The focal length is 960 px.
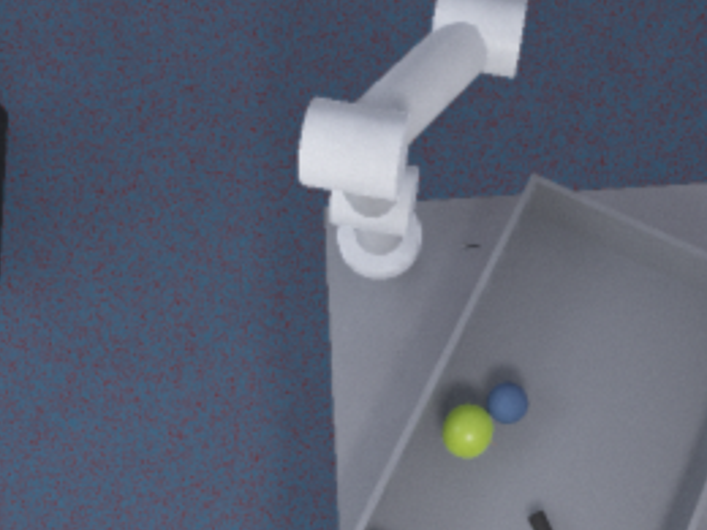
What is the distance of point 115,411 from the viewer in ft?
7.597

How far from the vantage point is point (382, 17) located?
261.6 centimetres

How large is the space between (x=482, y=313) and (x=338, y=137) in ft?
1.663

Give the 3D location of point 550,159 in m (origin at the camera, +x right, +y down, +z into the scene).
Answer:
(0.513, -0.276, 2.452)

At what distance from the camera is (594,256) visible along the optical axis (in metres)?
1.446

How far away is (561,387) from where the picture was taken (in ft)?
4.541

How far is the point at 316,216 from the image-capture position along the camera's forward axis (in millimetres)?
2442

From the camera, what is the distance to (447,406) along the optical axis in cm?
138.7

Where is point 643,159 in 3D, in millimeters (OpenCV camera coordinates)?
(755, -278, 2436)

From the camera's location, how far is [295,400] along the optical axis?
90.31 inches

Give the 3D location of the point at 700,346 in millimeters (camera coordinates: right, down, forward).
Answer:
(521, 122, 1389)

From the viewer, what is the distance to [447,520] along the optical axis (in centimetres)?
133.5

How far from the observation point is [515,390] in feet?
4.374
